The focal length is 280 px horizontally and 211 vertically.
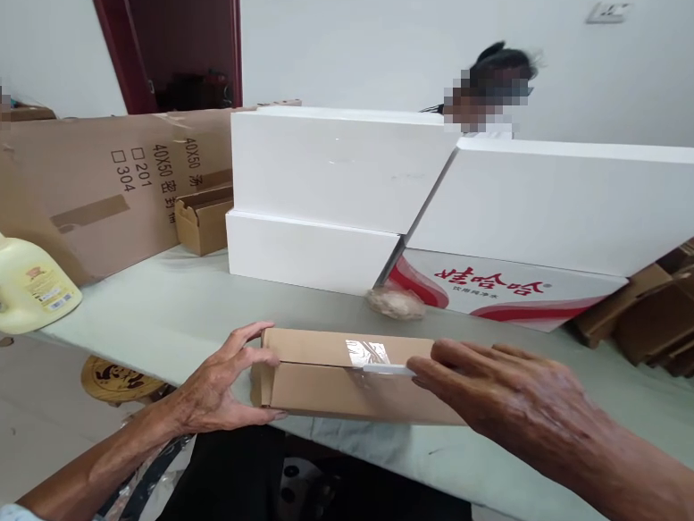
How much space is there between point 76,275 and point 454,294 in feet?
2.711

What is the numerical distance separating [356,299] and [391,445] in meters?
0.342

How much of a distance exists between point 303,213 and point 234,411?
433mm

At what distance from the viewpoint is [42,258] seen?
0.381 m

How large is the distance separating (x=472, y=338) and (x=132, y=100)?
99.02 inches

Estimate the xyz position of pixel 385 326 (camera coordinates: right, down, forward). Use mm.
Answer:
(71, 181, 624)

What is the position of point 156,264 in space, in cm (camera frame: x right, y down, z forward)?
(-47.7, 1.0, 61.4)

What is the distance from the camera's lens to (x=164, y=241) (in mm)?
700

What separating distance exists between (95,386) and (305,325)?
0.592 meters

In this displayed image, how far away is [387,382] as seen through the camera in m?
0.314

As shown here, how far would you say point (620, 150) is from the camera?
53.5cm

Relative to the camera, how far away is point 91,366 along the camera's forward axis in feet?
1.950

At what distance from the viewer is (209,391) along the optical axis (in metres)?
0.247

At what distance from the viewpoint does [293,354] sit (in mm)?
308

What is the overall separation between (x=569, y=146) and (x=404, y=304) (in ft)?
1.305

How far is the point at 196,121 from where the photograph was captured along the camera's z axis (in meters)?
0.611

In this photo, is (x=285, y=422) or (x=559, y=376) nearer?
(x=559, y=376)

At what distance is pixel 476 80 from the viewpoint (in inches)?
40.63

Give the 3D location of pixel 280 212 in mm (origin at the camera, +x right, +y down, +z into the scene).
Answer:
(-132, -126, 545)

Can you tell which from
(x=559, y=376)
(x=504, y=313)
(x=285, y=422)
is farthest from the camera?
(x=504, y=313)

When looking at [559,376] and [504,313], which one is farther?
[504,313]

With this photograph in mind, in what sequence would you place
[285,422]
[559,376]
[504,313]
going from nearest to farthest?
[559,376]
[285,422]
[504,313]
